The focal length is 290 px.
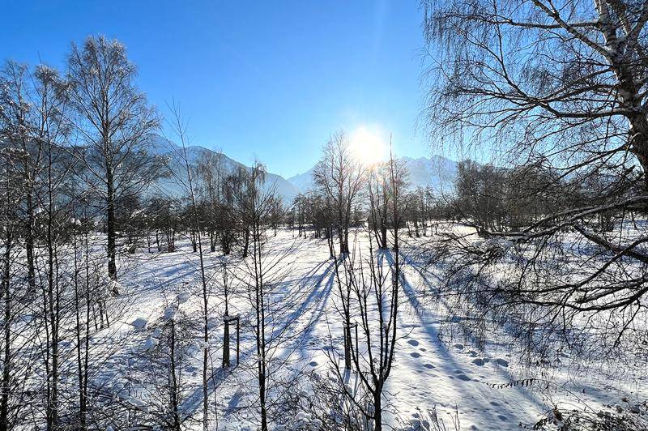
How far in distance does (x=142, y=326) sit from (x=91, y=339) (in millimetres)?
2835

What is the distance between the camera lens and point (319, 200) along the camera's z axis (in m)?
22.5

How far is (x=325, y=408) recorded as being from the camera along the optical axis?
4.67 metres

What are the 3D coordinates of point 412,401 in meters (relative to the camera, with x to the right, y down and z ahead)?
(1.57, 3.27, 5.02)

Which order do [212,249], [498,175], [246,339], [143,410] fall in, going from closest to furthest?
1. [498,175]
2. [143,410]
3. [246,339]
4. [212,249]

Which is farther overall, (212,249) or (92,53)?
(212,249)

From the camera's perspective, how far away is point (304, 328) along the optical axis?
27.9ft

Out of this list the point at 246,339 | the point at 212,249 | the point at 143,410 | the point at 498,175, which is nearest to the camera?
the point at 498,175

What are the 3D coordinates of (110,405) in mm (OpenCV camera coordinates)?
(-3407, 3045, 4641)

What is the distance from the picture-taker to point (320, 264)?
60.1 feet

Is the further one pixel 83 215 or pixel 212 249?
pixel 212 249

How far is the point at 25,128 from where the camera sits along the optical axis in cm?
380

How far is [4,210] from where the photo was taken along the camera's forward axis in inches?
157

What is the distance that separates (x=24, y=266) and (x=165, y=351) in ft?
7.29

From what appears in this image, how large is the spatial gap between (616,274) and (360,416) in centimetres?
377

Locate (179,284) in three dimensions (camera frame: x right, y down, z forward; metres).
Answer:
(-6.13, 2.96, 12.36)

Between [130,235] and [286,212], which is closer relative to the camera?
[286,212]

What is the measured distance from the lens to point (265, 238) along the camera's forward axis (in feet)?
22.1

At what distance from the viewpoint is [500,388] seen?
5.24 meters

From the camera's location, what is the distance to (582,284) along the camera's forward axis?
2951mm

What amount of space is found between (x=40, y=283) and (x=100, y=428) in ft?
7.51

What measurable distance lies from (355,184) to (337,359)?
43.9 feet

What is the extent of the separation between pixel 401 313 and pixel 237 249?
234 inches
